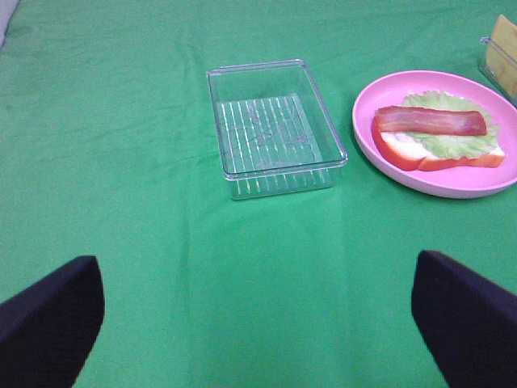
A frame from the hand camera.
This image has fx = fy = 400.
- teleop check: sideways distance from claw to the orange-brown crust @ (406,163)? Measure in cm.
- 17.8cm right.
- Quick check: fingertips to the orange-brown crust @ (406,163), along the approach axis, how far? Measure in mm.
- Approx. 333mm.
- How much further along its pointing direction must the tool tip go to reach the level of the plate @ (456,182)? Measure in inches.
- Approx. 12.6in.
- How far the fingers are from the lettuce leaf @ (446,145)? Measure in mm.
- Approx. 412mm.
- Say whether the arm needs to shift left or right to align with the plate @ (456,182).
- Right.
